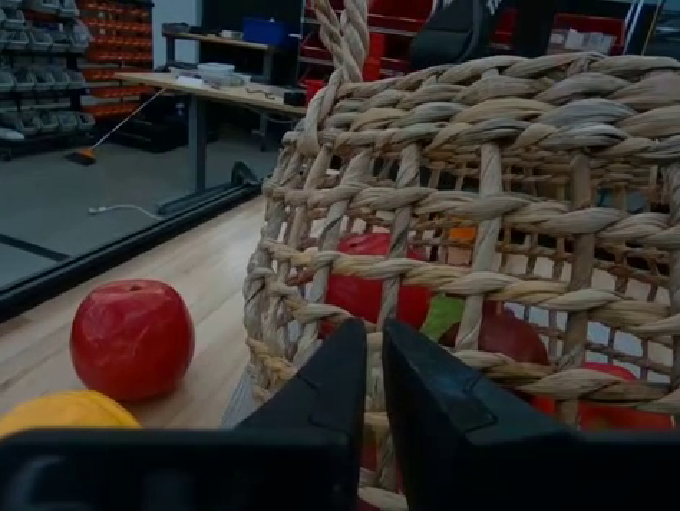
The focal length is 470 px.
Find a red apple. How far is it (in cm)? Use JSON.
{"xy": [131, 338], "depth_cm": 30.2}
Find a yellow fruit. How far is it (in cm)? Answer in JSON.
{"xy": [71, 408], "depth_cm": 21.0}
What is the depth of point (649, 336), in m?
0.110
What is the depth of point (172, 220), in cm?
60.4
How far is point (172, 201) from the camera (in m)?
3.339
